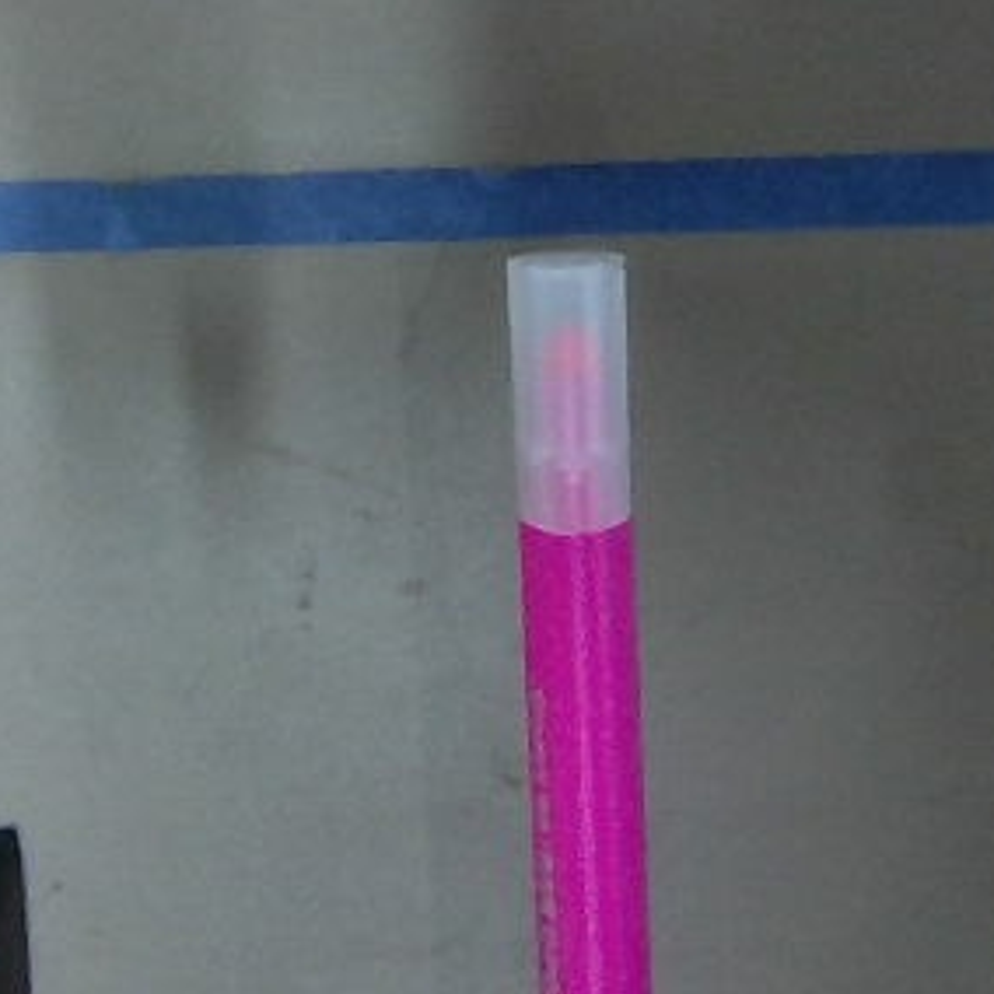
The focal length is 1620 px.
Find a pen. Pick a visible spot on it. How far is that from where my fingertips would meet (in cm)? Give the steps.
Where the fingertips would meet: pixel (509, 856), depth ~ 16.0 cm
Pen: pixel (565, 295), depth ~ 20.1 cm
Ahead = object depth - fingertip depth = 20.1 - 16.0 = 4.1 cm
Right of the fingertips ~ 1.0 cm
Down from the fingertips ~ -5.5 cm
Distance = sqrt(ahead**2 + right**2 + down**2) = sqrt(4.1**2 + 1.0**2 + (-5.5)**2) = 6.9 cm
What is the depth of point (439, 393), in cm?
21.5
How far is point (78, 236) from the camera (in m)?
0.21
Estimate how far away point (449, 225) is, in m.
0.21
